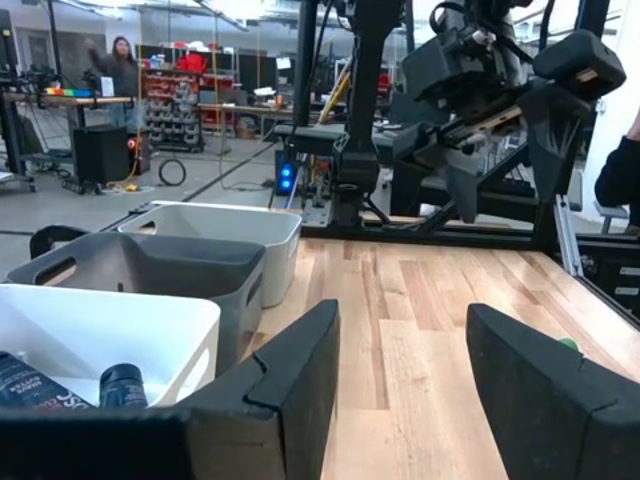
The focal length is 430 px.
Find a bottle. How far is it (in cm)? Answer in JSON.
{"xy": [123, 388], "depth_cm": 29.6}
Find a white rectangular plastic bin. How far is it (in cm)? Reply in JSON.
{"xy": [72, 331], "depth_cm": 35.1}
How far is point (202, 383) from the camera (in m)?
0.312
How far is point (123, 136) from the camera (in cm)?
355.4
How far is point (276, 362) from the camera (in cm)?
7.2
